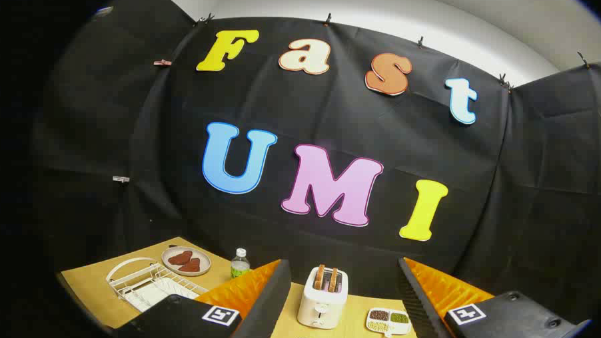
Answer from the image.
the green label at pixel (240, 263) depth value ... 59.1 centimeters
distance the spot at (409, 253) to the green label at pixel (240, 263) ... 67.5 centimeters
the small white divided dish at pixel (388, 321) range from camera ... 49.1 centimeters
